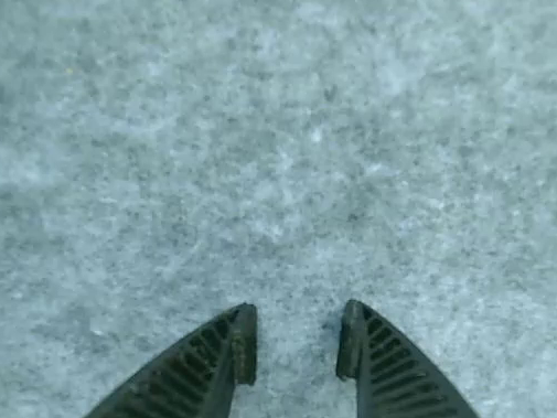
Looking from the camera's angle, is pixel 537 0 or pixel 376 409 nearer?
pixel 376 409

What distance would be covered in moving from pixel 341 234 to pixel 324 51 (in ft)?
0.14

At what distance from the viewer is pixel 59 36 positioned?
113 millimetres

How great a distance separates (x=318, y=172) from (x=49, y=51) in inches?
2.59

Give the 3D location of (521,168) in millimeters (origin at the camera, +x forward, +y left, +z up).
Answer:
(121, -59, 10)

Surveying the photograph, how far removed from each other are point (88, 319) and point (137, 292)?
0.01 meters

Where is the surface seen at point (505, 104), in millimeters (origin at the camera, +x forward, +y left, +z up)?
(119, -54, 25)

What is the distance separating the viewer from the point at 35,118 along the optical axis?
0.373 feet

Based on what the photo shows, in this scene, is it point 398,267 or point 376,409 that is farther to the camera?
point 398,267

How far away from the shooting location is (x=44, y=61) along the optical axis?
4.45 inches

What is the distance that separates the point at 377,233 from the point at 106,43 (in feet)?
0.25

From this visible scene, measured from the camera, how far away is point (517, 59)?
0.388ft

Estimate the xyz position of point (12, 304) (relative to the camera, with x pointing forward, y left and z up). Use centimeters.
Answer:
(11.6, 6.1, -2.2)

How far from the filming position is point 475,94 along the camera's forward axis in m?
0.12

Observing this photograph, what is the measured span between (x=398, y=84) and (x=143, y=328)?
0.274ft

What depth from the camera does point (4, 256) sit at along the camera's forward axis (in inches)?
4.53

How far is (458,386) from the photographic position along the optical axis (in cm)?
12.7

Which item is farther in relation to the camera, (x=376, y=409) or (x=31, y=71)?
(x=31, y=71)

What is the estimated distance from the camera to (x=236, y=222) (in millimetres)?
118

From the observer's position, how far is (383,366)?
98 mm
